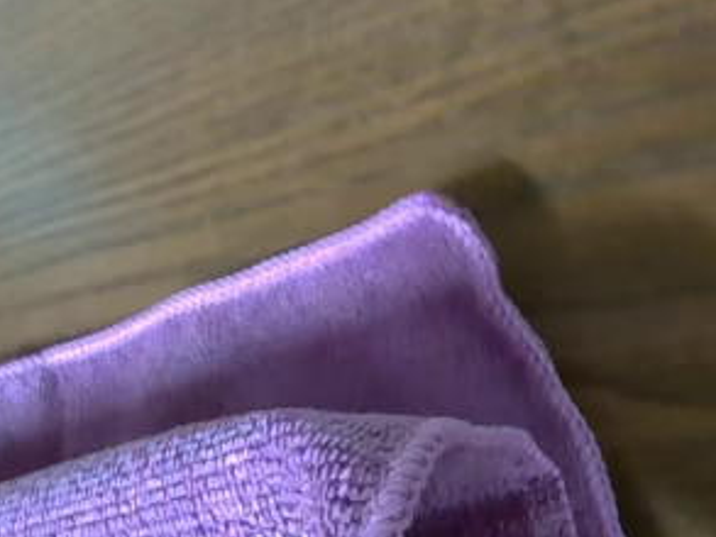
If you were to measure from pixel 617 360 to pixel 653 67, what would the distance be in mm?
59

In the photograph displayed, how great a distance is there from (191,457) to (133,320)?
0.09m

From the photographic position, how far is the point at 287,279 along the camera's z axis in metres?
0.18

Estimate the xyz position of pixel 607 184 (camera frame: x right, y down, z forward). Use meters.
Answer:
(0.050, -0.017, 0.159)

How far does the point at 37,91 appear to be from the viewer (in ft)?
0.85

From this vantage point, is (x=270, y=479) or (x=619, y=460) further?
(x=619, y=460)

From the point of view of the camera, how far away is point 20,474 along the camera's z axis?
215 millimetres

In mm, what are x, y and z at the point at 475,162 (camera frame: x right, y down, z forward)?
(26, -23, 175)

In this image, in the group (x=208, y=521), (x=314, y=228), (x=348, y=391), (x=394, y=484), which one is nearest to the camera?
(x=394, y=484)

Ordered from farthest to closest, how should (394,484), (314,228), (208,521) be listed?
1. (314,228)
2. (208,521)
3. (394,484)

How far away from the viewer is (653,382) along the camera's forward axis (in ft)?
0.48

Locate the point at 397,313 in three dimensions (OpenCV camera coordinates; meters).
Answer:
(0.008, 0.010, 0.167)

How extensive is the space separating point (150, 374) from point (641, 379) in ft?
0.38

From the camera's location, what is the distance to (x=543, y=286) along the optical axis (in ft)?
0.53

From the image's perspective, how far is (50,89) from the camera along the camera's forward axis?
257 millimetres

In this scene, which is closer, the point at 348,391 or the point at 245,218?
the point at 348,391

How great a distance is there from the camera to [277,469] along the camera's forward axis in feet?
0.38

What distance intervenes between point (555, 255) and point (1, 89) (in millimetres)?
202

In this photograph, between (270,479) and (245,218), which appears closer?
(270,479)

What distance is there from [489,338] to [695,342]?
0.124ft

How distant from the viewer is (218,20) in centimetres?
22.5

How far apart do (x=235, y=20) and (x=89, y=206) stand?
69 mm

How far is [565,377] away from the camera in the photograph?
154 millimetres
